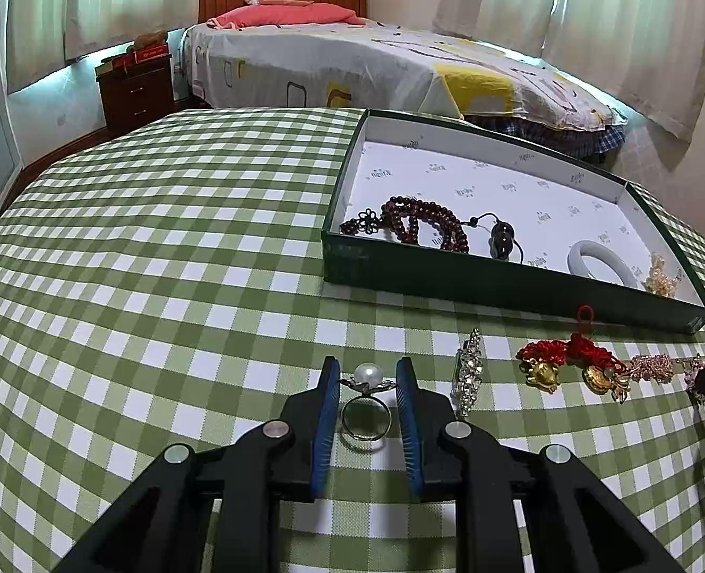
Along the camera's viewing axis, pixel 552,287 is 157 mm out.
Pixel 351,51 appears at a camera distance of 513 mm.
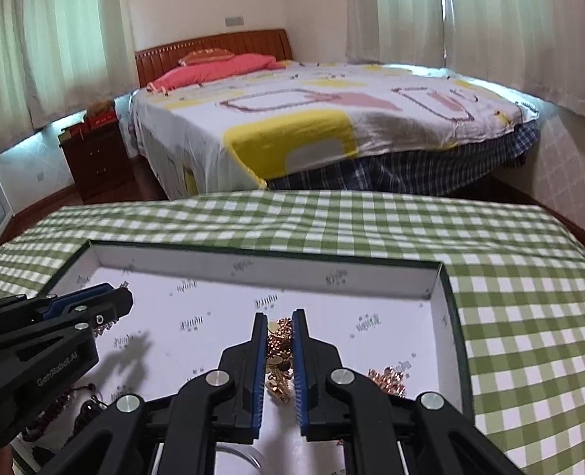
Along the camera's viewing axis, pixel 450,276 is 213 mm out.
Pixel 500,242 appears at a camera distance of 282 mm.
